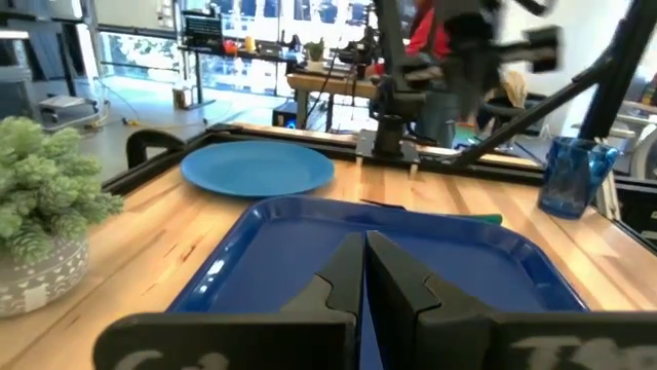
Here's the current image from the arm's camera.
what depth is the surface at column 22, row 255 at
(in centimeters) Roughly 21.8 cm.
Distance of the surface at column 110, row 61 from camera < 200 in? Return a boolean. true
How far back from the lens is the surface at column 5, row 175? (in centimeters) Estimated at 22.1 cm.
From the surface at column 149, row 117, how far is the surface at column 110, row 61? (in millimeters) It comes to 1254 mm.
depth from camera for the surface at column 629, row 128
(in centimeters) Around 176.3 cm.
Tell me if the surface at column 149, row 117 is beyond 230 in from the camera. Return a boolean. false
